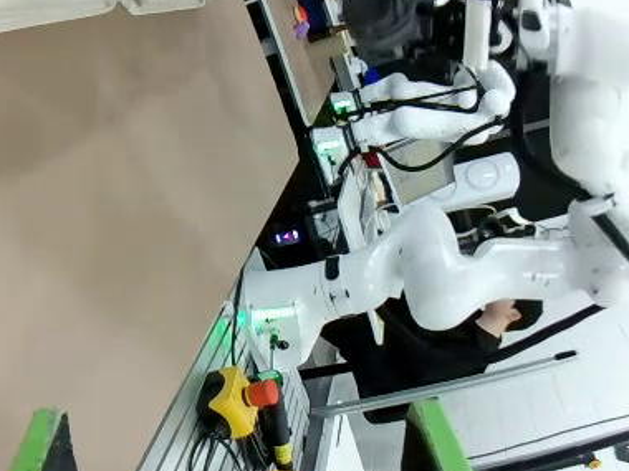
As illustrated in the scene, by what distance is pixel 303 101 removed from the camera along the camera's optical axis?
2.039m

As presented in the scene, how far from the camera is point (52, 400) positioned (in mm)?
319

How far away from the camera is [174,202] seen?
565mm

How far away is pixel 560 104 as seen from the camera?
68.6 centimetres

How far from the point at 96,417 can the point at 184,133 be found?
0.356 meters

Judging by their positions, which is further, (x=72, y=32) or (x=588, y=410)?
(x=588, y=410)

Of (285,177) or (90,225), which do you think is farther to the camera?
(285,177)

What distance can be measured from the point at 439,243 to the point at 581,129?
0.348 meters

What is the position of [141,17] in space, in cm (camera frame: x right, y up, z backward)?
(-17.9, 23.6, -59.6)

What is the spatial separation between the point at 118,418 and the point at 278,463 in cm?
62.2

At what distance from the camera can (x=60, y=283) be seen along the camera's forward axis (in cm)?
35.9

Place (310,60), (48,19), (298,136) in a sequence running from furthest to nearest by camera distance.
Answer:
(310,60) → (298,136) → (48,19)

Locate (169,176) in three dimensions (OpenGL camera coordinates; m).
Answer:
(-0.138, 0.058, -0.563)

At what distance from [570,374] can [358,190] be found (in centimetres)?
177.0

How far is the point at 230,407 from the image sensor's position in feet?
2.599

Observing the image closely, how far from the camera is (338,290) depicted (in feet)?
3.375

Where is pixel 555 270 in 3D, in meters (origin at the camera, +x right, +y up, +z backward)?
(0.376, -0.051, -0.885)

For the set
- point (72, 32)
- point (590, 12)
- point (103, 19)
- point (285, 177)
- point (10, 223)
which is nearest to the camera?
point (10, 223)

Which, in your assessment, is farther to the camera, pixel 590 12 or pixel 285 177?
pixel 285 177

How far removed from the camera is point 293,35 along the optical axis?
2.170 metres

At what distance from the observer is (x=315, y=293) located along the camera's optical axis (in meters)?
1.036

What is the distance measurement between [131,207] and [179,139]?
0.156m

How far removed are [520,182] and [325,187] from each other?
8.476ft
